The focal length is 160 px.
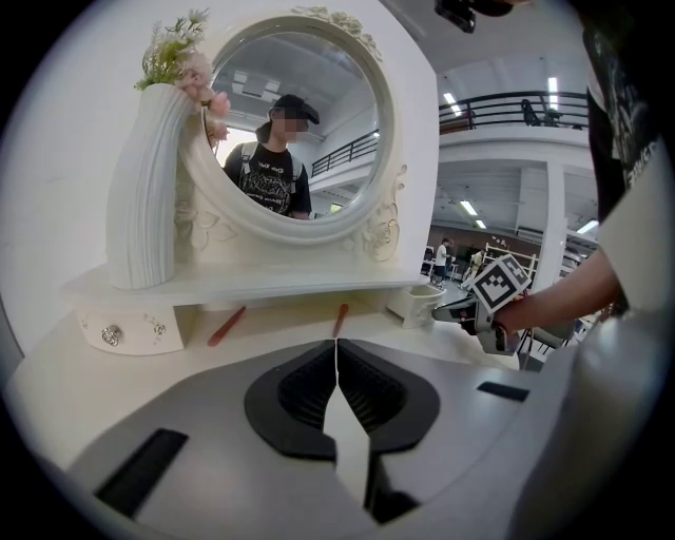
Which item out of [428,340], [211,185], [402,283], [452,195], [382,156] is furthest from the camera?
[452,195]

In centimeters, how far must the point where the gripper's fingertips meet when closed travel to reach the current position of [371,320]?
24.4

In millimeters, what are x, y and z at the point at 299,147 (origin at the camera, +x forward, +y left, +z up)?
(3735, 1058, 3360)

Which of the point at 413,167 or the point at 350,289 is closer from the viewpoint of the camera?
the point at 350,289

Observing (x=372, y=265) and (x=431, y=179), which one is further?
(x=431, y=179)

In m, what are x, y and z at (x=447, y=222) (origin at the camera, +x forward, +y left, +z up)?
(4.269, -3.440, 1.427)

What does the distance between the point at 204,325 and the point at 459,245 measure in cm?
572.2

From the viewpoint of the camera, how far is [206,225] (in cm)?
21.6

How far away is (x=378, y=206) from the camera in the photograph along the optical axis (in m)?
0.393

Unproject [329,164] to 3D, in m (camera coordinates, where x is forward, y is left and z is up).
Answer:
(3.913, 0.206, 2.856)

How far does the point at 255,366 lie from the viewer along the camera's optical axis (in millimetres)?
169

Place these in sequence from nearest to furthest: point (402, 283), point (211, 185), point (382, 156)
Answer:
point (211, 185), point (402, 283), point (382, 156)

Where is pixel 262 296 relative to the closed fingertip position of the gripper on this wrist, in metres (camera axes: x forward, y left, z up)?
(0.078, 0.103, 0.017)

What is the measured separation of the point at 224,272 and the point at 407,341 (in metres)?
0.345

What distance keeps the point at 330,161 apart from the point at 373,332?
184.71 inches

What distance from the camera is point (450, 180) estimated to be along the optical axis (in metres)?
2.707

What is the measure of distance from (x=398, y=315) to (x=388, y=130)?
1.693ft

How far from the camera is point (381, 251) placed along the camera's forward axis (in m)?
0.455

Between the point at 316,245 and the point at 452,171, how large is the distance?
10.795 ft

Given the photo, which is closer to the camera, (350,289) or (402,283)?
(350,289)

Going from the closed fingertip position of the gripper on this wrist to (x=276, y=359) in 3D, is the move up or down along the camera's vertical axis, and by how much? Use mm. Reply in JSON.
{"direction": "down", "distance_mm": 70}

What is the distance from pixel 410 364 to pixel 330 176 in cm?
453.4

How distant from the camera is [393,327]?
12.45 inches

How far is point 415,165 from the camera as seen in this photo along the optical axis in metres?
0.467

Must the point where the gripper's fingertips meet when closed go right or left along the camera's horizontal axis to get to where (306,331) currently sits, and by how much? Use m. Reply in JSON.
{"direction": "left", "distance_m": 0.061}

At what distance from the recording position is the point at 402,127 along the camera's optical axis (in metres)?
0.367

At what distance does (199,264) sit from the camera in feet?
0.735
